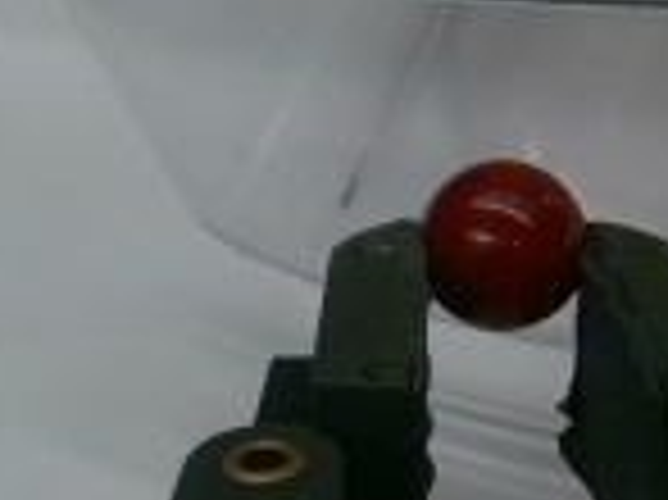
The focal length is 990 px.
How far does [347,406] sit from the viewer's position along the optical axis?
7.3cm

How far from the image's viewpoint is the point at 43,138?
21.8 cm

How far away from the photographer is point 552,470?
0.142 meters

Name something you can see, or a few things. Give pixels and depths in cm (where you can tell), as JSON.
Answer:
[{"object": "clear drawer", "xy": [665, 43]}, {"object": "small red knob", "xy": [506, 238], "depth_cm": 9.3}]

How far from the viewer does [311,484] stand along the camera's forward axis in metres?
0.067

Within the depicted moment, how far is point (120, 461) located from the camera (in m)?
0.163

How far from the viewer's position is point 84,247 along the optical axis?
195 mm

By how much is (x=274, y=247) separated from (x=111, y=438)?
4.2 centimetres

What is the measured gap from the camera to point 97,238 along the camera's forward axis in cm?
19.5

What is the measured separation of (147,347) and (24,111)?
7.8 centimetres

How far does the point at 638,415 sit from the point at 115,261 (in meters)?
0.131

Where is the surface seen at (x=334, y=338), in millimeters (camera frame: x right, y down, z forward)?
(0, 7, 79)

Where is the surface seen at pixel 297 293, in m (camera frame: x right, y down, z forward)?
(-0.006, 0.008, 0.175)

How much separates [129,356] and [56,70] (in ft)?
0.286

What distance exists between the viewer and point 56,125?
22.0 cm
